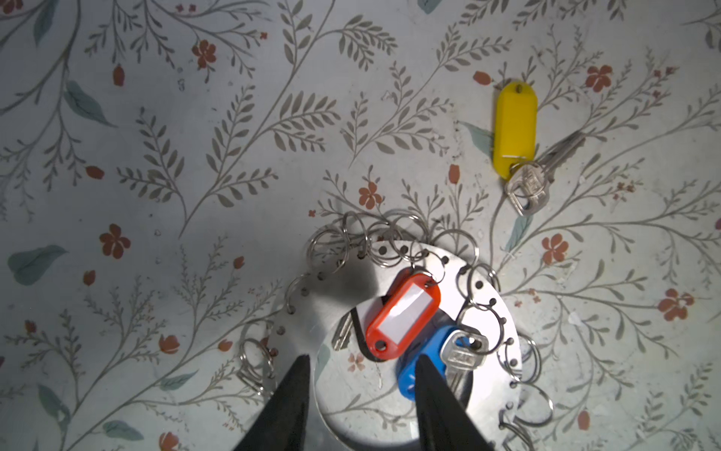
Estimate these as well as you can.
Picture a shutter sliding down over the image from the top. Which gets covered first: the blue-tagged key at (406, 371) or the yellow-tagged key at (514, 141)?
the yellow-tagged key
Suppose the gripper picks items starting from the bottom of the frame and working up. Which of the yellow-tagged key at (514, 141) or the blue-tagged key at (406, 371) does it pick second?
the yellow-tagged key
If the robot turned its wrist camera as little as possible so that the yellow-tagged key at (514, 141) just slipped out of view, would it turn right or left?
left
